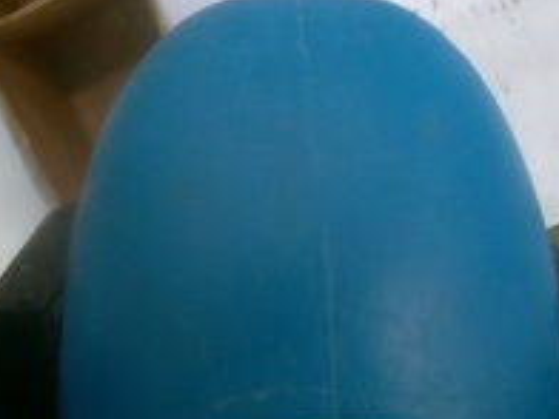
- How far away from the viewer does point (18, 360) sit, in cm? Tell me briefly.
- Point (18, 360) is at a depth of 7.4 cm.
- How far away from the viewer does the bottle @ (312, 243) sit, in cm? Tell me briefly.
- The bottle @ (312, 243) is at a depth of 6.9 cm.
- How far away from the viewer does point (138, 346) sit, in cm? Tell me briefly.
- Point (138, 346) is at a depth of 6.8 cm.
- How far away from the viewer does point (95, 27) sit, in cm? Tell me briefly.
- Point (95, 27) is at a depth of 46.4 cm.
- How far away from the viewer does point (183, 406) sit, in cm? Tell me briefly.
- Point (183, 406) is at a depth of 6.4 cm.
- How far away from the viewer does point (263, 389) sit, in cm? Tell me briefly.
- Point (263, 389) is at a depth of 6.3 cm.
